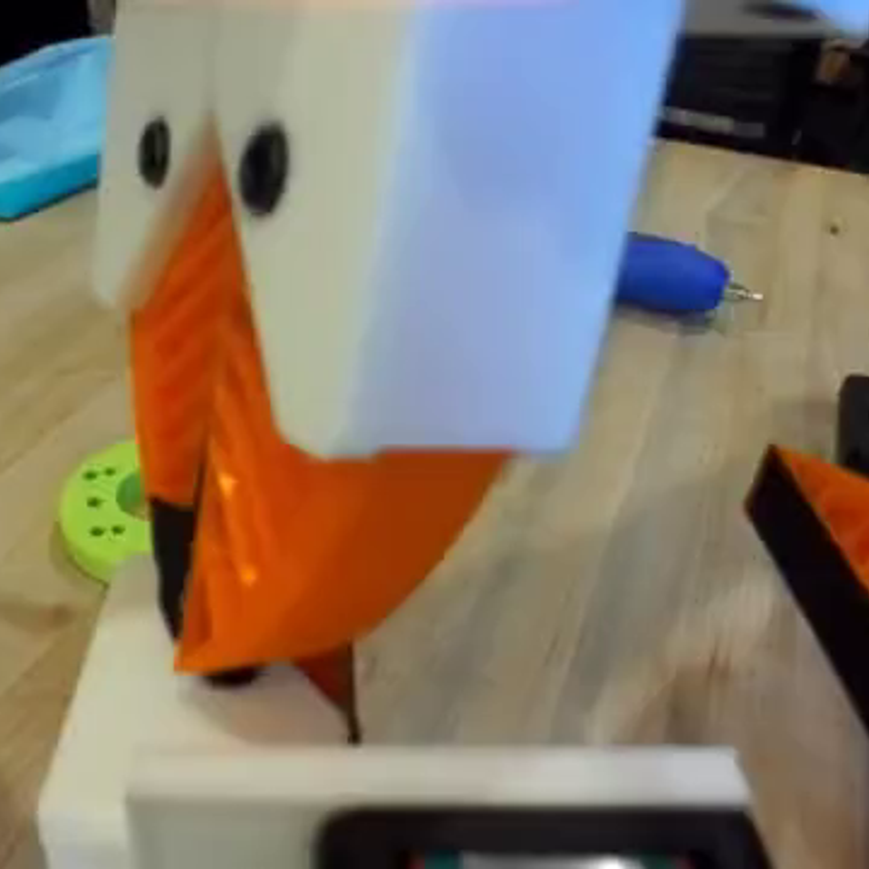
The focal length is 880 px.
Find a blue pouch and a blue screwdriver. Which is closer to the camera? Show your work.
Blue pouch: at (22, 133), depth ≈ 65.8 cm
Blue screwdriver: at (672, 281), depth ≈ 55.6 cm
Compare the depths: 55.6 < 65.8
Closer to the camera: blue screwdriver
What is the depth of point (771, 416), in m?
0.497
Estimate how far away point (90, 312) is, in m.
0.558
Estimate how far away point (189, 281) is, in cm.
15.3
